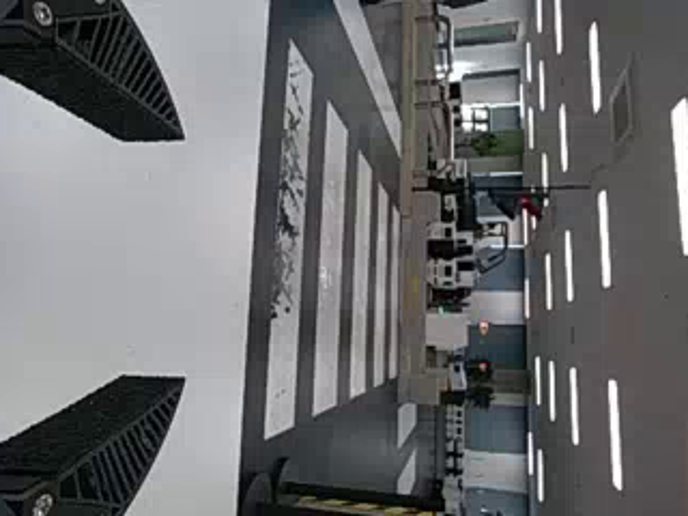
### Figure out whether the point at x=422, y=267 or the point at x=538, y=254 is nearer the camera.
The point at x=422, y=267

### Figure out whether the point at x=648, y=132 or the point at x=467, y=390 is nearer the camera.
The point at x=648, y=132

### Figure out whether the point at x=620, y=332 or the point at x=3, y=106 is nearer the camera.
The point at x=3, y=106

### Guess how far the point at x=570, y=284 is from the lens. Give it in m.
8.05 m

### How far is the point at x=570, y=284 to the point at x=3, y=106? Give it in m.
8.81 m

